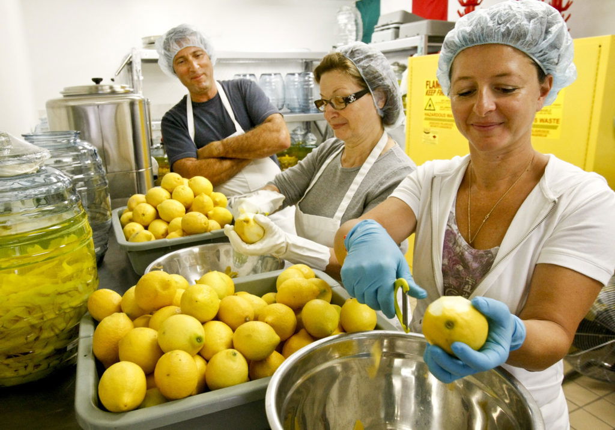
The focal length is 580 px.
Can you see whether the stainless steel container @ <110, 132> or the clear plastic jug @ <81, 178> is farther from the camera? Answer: Farther: the stainless steel container
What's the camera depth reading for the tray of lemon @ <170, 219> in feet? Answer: The camera is 4.9 feet from the tray of lemon @ <170, 219>.
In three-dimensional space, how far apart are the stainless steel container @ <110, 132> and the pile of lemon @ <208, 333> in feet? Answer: I get 3.9 feet.
